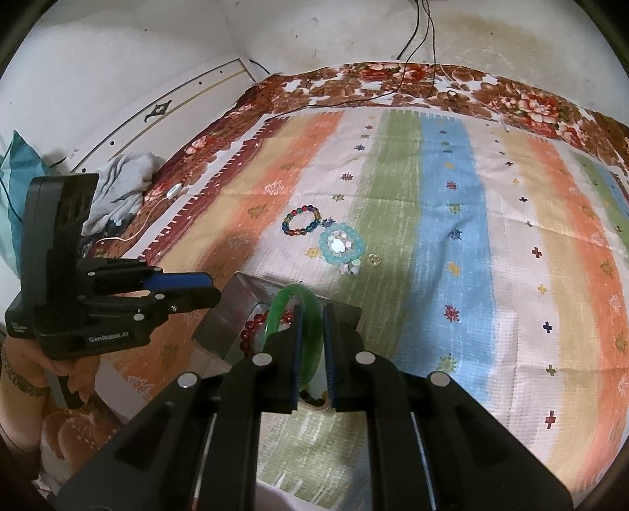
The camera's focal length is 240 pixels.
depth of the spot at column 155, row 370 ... 10.0 inches
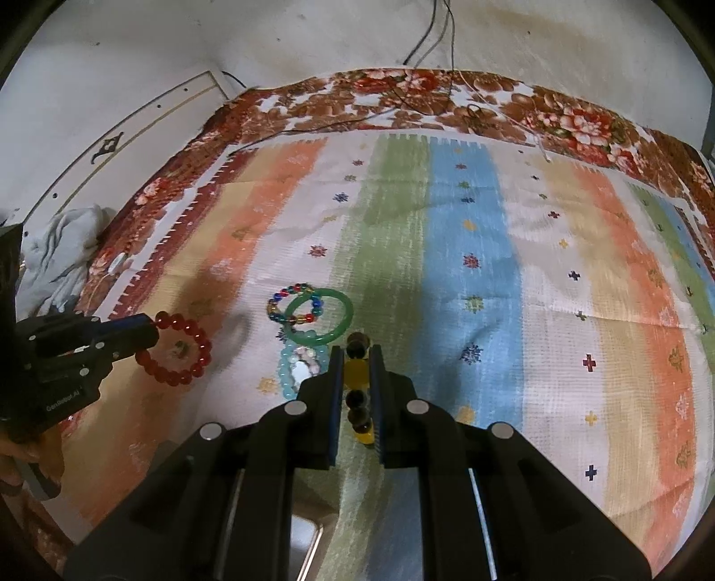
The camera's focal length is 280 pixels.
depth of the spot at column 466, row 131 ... 20.3 inches
